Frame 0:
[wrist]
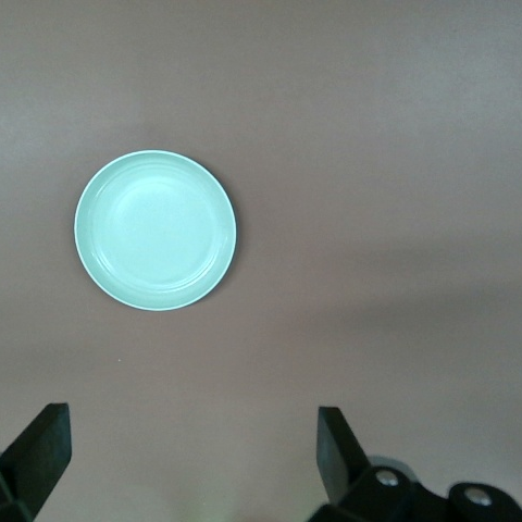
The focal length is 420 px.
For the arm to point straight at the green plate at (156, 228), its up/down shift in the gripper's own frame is 0.06 m up.
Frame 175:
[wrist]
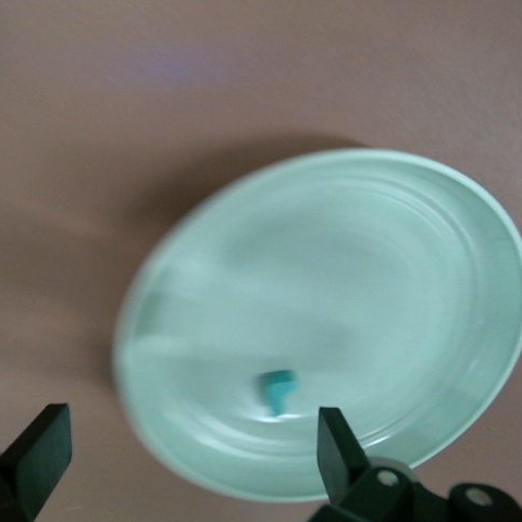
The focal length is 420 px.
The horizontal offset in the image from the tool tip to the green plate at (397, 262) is 0.09 m right.
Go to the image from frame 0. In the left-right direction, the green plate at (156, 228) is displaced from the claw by 0.07 m left.
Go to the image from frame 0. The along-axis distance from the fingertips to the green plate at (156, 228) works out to 0.38 m.
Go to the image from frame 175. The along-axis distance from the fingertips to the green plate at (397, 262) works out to 0.05 m.
